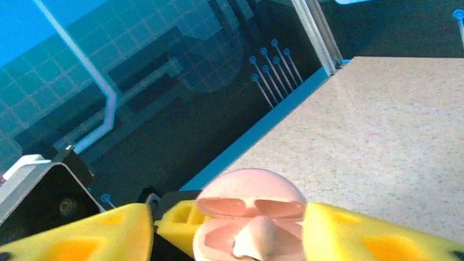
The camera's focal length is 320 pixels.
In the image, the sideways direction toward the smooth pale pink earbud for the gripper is right.
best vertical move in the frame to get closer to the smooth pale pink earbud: down
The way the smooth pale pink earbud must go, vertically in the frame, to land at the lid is up.
